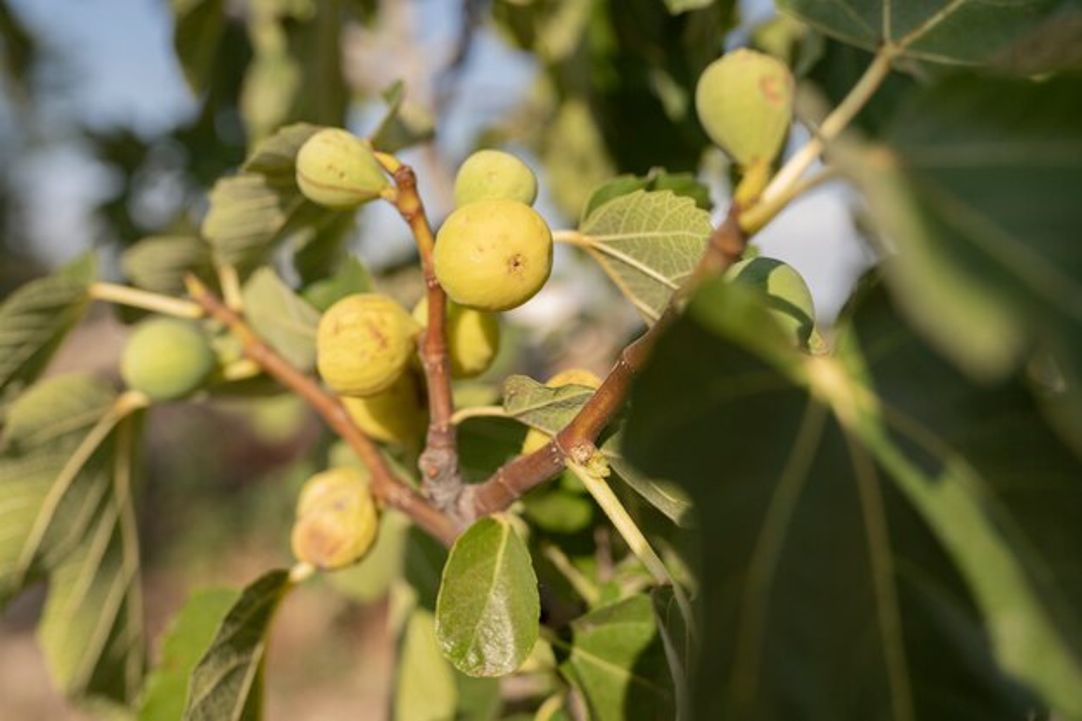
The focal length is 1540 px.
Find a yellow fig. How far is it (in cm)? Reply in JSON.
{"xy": [745, 104], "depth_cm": 46.2}
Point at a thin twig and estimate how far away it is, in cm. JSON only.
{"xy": [432, 351], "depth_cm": 53.7}
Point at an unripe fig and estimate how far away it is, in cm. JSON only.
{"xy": [493, 255], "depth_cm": 48.4}
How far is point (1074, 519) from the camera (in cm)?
38.1
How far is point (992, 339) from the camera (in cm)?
32.8
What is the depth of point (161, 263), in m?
0.691
